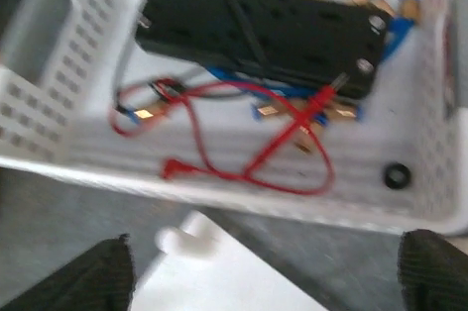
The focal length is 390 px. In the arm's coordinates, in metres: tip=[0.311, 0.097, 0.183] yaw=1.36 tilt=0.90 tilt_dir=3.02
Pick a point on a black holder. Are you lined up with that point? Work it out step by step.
Black holder: at (255, 40)
Spot straight below the gripper: (289, 281)
Error right in the picture ~ -0.017 m
Error up in the picture ~ 0.163 m
Picture right, in the arm's axes = (cos(yaw), sin(yaw)) = (cos(1.36), sin(1.36)) = (0.209, 0.978)
Picture up, in the arm's axes = (-sin(yaw), cos(yaw)) = (-0.978, 0.209)
Move = error right * picture right + error up * picture up = -0.017 * (0.209, 0.978) + 0.163 * (-0.978, 0.209) = (-0.163, 0.017) m
New position = tip + move = (0.311, 0.097) + (-0.163, 0.017) = (0.148, 0.114) m
Distance to move = sqrt((-0.163)**2 + 0.017**2) = 0.164 m
Lined up (within 0.02 m)? 0.164 >= 0.02, so no
